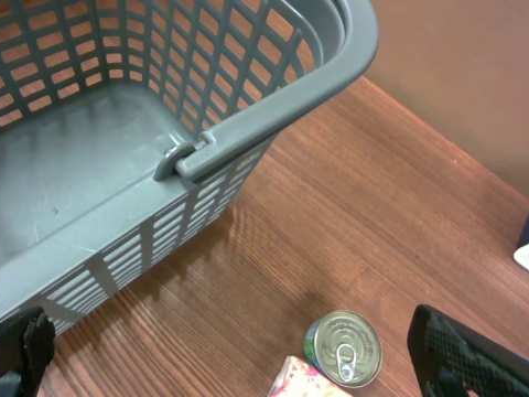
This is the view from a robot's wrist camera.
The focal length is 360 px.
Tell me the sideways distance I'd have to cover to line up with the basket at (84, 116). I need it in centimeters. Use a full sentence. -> The lateral offset of the basket at (84, 116) from the gripper fingertips is 17.9 centimeters to the left.
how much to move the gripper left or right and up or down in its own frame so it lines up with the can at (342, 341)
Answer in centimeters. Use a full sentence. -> To center the can at (342, 341) on the tool axis, the gripper moves 11.7 centimeters to the right and 22.5 centimeters down.
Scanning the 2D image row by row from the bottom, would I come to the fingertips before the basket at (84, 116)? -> Yes.
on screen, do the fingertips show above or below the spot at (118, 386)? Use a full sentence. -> In the picture, the fingertips are above the spot at (118, 386).
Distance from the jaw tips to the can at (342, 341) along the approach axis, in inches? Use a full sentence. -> The remaining forward travel before the fingers are even with the can at (342, 341) is 7.8 inches.
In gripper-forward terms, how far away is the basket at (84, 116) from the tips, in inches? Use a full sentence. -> The along-axis distance from the fingertips to the basket at (84, 116) works out to 14.3 inches.
